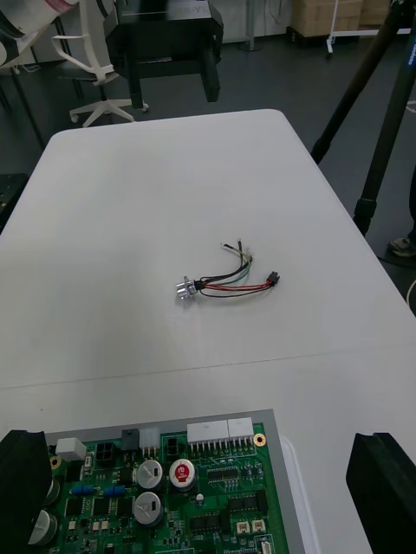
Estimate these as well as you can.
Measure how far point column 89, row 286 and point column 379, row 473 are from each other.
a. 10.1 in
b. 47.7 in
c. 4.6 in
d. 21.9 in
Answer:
d.
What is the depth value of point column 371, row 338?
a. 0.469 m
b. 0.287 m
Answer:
a.
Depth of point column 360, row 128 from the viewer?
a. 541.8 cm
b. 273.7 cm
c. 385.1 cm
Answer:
b.
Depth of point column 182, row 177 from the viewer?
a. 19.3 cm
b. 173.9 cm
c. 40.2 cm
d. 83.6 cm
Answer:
d.
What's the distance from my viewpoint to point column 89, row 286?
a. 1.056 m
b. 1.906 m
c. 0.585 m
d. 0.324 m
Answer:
c.
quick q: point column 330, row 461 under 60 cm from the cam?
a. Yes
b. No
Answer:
a.
